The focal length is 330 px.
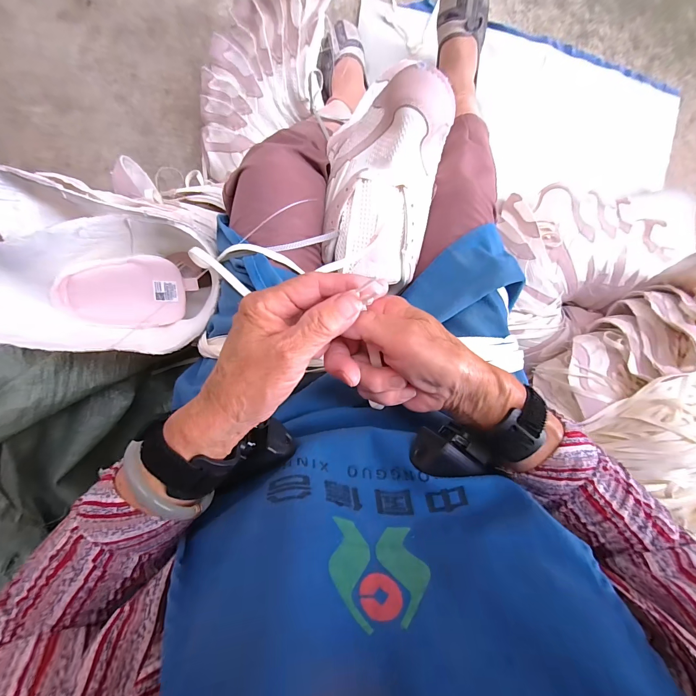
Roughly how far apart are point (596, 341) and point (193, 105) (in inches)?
33.73

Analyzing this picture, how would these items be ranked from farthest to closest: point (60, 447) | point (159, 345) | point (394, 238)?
point (60, 447)
point (159, 345)
point (394, 238)

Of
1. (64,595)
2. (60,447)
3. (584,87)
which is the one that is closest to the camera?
(64,595)

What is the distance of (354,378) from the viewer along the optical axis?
0.718ft

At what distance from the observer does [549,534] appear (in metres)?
0.210

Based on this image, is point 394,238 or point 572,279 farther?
point 572,279

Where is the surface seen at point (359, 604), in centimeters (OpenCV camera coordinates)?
(0.6, 14.4, 18.6)

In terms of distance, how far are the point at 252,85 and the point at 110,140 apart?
1.032ft

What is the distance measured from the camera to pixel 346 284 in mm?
202

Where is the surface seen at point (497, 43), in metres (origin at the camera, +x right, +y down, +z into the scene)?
(0.322, -0.657, 0.712)

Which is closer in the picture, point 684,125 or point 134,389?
point 134,389

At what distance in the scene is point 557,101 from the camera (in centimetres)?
75.8

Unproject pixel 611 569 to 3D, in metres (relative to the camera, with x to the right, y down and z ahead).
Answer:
(0.180, 0.152, 0.226)

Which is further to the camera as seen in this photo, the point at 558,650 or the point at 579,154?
the point at 579,154

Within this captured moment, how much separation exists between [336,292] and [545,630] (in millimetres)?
208

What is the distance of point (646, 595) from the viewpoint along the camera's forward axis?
0.667 ft

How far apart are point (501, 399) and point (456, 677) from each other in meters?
0.147

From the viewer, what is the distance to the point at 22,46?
0.586 metres

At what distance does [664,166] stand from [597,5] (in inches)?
15.49

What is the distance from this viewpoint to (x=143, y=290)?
384 millimetres

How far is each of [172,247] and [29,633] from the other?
349mm

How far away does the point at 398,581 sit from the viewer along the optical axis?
0.200 m

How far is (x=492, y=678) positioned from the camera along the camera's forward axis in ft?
0.496
